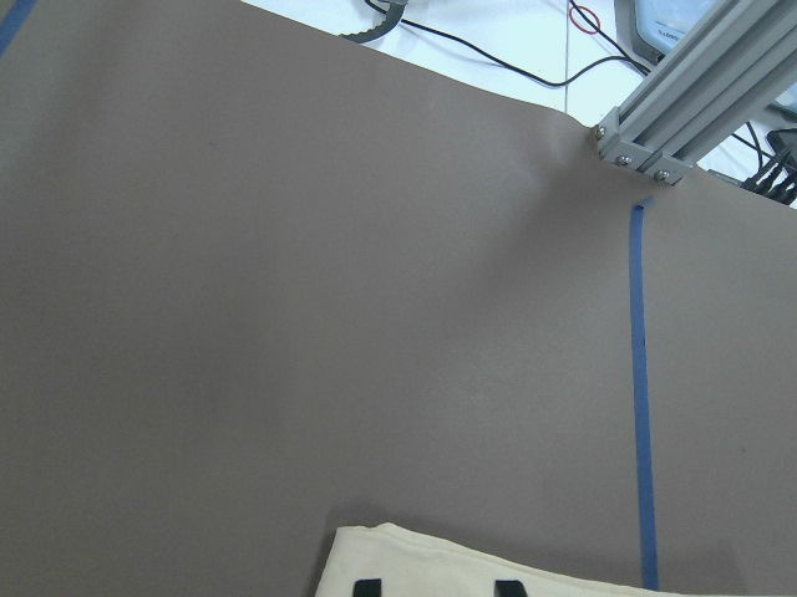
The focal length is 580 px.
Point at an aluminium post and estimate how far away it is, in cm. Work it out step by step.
Location: (697, 88)
Edges: (672, 52), (742, 122)
Size in pixels = √((742 - 672)² + (122 - 52)²) = 99 px
Actual size ≈ 6.5 cm
Distance = focal length · actual size / size in pixels = 580 · 6.5 / 99 = 38.1 cm
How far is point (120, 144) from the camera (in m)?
0.307
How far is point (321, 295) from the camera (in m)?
0.308
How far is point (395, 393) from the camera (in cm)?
29.8
